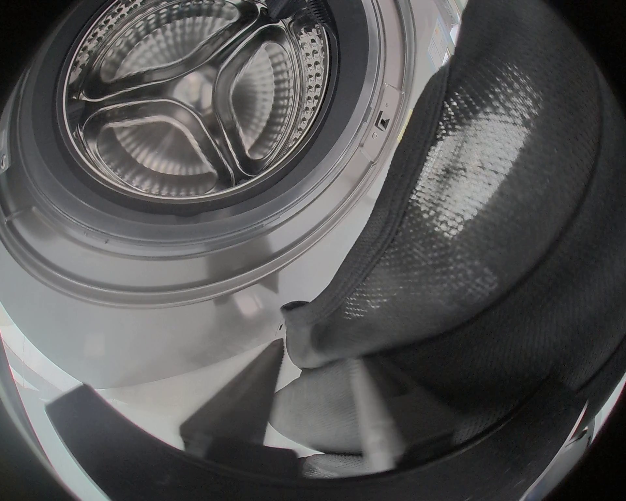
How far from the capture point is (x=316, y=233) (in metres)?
0.226

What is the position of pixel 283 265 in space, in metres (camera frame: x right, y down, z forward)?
(-0.038, 0.020, 0.220)

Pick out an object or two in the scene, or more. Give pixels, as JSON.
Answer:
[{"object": "cloth", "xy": [469, 216]}]

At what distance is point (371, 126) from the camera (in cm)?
17.3

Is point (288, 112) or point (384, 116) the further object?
point (288, 112)

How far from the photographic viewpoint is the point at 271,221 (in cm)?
17.3

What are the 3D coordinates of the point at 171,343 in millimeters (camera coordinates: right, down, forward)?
(-195, 129, 172)

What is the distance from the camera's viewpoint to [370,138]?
0.602 ft

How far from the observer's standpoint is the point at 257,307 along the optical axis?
0.791ft

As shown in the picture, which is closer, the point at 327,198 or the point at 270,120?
the point at 327,198

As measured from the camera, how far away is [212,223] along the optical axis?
0.139 meters

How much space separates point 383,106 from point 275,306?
1.081ft

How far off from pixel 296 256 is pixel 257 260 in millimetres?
56

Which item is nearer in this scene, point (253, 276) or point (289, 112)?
point (253, 276)

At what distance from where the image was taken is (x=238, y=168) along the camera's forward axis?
38.3cm

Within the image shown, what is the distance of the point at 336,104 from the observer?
0.168 metres

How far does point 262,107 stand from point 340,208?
347mm

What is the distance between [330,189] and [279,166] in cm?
7.9
